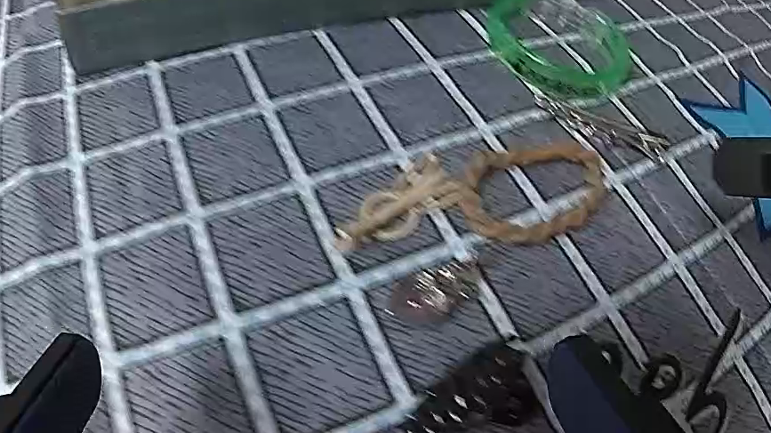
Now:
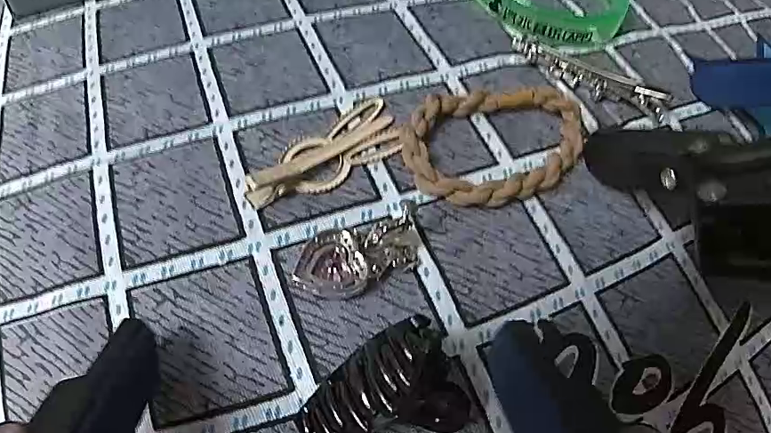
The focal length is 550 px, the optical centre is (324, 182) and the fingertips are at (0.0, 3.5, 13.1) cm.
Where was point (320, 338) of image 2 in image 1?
[411, 359]
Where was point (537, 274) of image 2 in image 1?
[573, 297]
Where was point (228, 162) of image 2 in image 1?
[312, 215]
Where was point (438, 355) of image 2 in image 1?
[510, 365]
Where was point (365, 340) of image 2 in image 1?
[448, 359]
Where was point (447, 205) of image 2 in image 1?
[499, 245]
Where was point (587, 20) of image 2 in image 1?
[596, 77]
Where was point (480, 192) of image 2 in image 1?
[526, 233]
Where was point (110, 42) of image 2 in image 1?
[181, 103]
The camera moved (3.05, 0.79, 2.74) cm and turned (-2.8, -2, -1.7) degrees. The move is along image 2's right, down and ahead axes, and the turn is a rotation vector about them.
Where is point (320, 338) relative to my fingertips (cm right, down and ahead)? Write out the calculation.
In image 1: (411, 359)
Lens distortion: small
Corrected for the turn = (411, 359) rotated by (2.8, 2, 1.7) degrees = (425, 333)
Shift in x = 425 - 320 = 105 px
Pixels from centre = 425 - 324 = 101 px
Depth = (focal length * move right - pixels from centre * move ahead) / shift = (550 * 3.05 - 101 * 2.74) / 105 = (1677.5 - 276.74) / 105 = 1400.76 / 105 = 13.3 cm
Right of the camera = (x - centre x) * depth / focal length = (320 - 324) * 13.3 / 550 = -0.1 cm
Down from the camera = (y - centre y) * depth / focal length = (338 - 182) * 13.3 / 550 = 3.8 cm
From the fingertips = (right, down, depth) - fingertips = (-0.1, 3.8, 13.3) - (0.0, 3.5, 13.1) = (-0.1, 0.3, 0.2) cm
Between the fingers? yes
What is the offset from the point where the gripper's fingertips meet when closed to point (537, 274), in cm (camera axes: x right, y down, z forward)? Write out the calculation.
In image 1: (573, 297)
Lens distortion: too large to triangulate
Depth by eye: about 13.9 cm
Right of the camera: about 5.8 cm
Down from the camera: about 2.5 cm
From the fingertips = (right, down, depth) - fingertips = (5.8, 2.5, 13.9) - (0.0, 3.5, 13.1) = (5.8, -1.0, 0.8) cm
Between the fingers? no
